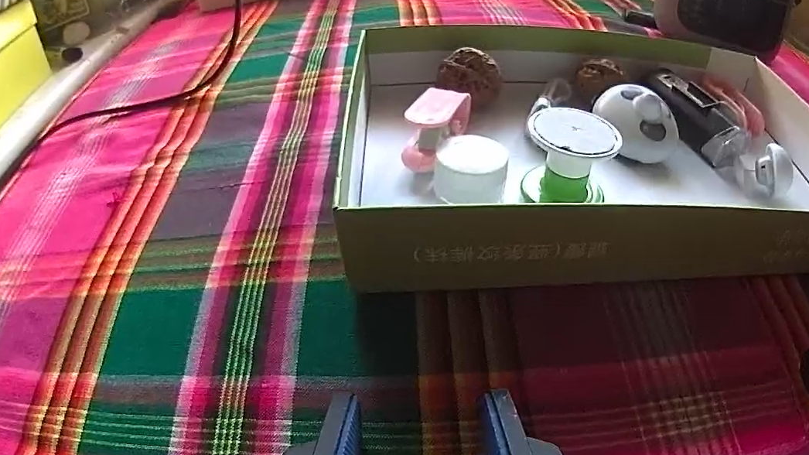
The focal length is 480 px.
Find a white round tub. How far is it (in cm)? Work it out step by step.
Location: (470, 169)
Edge pixels: (435, 166), (506, 175)
Apparent span = √((506 - 435)² + (175 - 166)²) = 72 px
Real span ≈ 2.5 cm
Distance = focal length × real span / apparent span = 480 × 2.5 / 72 = 16.7 cm
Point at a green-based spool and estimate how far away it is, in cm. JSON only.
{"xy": [567, 152], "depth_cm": 14.8}
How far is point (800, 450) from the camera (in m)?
0.110
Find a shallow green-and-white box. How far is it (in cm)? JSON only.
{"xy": [605, 244], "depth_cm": 13.6}
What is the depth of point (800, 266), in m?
0.147
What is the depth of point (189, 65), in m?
0.288
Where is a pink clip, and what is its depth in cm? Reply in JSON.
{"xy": [435, 117], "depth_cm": 17.3}
